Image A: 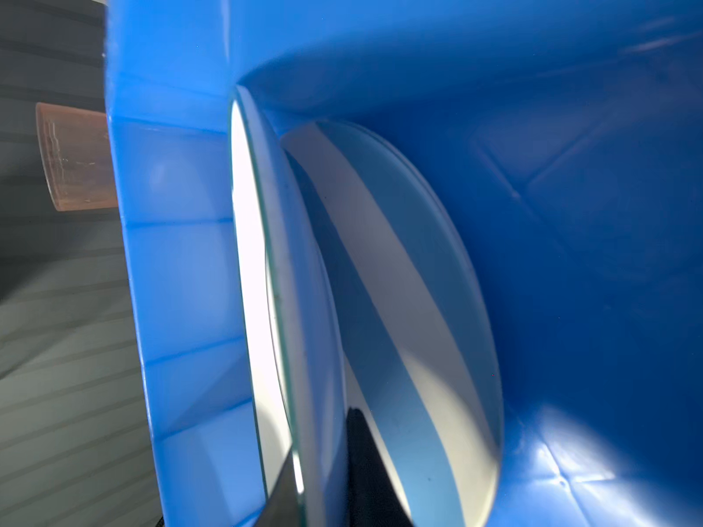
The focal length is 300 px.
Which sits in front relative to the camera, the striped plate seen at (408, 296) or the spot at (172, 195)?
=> striped plate seen at (408, 296)
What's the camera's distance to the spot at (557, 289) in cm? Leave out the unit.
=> 8.4
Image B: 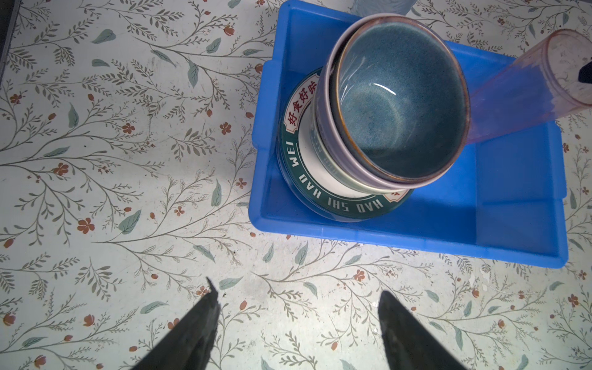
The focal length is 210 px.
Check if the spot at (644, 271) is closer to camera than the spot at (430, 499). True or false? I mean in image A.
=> true
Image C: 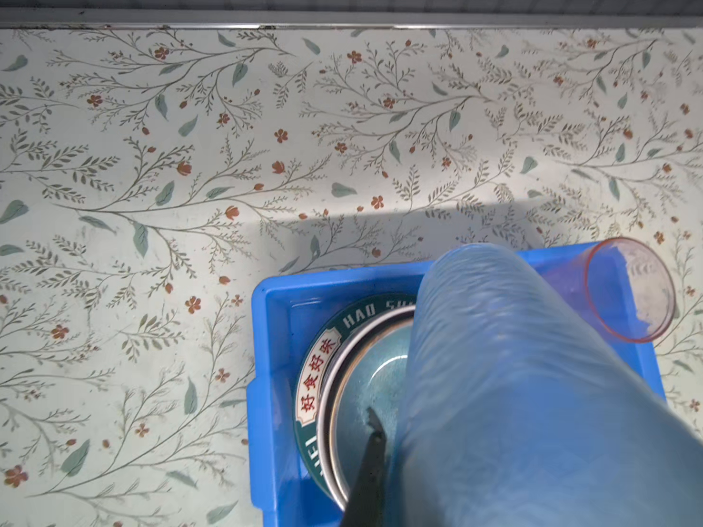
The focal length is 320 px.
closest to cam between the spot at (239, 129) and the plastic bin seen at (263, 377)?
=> plastic bin seen at (263, 377)
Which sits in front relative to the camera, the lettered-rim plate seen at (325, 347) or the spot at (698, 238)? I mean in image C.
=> lettered-rim plate seen at (325, 347)
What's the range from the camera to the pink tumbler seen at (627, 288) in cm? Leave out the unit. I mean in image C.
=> 27.4
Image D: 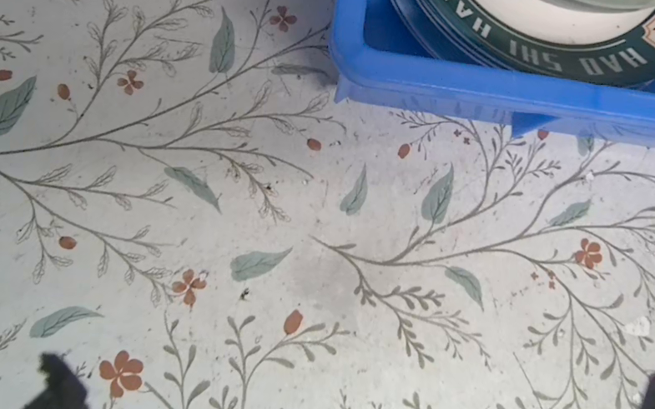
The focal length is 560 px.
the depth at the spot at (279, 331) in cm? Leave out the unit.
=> 29.9
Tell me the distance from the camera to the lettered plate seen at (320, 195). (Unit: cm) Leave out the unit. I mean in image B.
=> 26.1
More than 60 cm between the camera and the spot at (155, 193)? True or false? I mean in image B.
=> false
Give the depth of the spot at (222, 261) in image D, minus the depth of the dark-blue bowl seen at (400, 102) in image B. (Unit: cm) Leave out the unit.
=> 5.3
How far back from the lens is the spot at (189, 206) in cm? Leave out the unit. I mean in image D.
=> 29.8
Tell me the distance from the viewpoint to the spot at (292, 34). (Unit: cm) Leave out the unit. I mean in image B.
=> 26.4
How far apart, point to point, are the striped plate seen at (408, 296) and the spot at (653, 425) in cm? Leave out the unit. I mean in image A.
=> 6.5
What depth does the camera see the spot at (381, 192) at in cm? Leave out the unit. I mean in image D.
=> 30.6
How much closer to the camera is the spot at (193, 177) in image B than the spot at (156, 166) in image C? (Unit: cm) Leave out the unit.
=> 11.9
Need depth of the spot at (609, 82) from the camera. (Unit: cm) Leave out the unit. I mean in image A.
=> 6.8
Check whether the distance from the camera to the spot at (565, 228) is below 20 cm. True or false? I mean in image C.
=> false
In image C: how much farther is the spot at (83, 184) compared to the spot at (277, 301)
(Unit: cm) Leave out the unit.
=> 8.5
